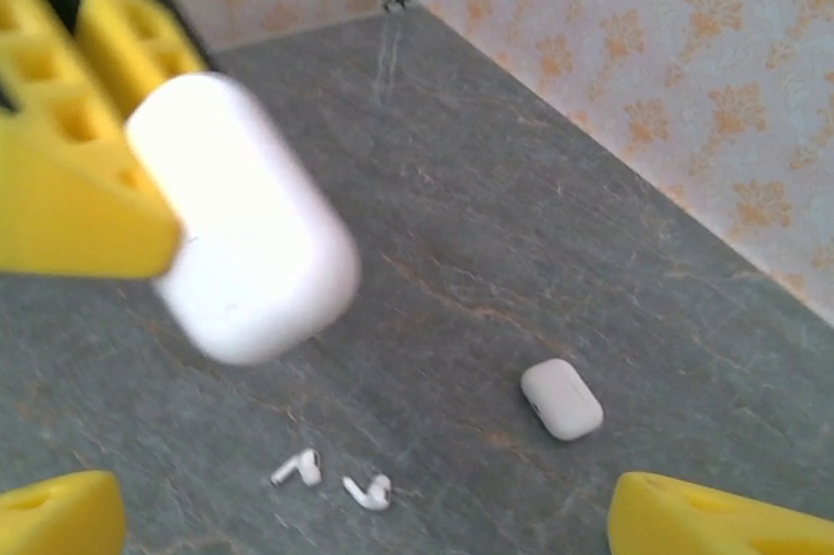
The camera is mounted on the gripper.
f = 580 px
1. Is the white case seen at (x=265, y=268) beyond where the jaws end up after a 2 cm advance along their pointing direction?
yes
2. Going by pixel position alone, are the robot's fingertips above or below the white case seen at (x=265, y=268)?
below
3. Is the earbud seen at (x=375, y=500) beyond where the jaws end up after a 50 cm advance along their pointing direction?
no
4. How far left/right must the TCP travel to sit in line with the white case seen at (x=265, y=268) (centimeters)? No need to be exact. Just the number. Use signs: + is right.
-2
